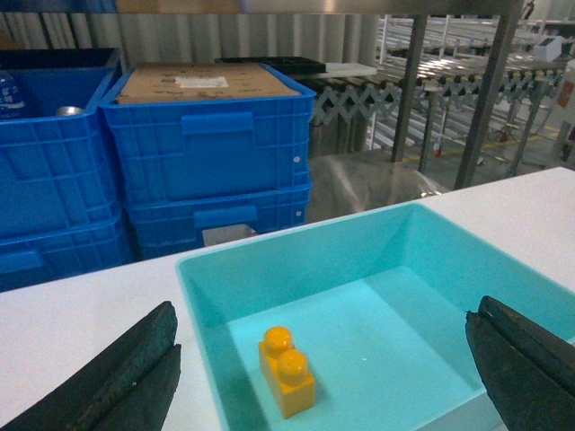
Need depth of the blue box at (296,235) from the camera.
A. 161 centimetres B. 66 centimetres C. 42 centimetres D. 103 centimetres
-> C
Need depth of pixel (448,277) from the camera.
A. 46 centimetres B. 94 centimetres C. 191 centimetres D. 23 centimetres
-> A
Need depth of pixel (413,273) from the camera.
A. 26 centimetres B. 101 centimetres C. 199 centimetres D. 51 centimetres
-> D
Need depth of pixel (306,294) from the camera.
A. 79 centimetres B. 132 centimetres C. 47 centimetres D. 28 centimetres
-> C
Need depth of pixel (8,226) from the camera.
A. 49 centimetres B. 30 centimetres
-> A
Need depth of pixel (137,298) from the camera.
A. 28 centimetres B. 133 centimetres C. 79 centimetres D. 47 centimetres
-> D
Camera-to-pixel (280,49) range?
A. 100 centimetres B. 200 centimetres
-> B
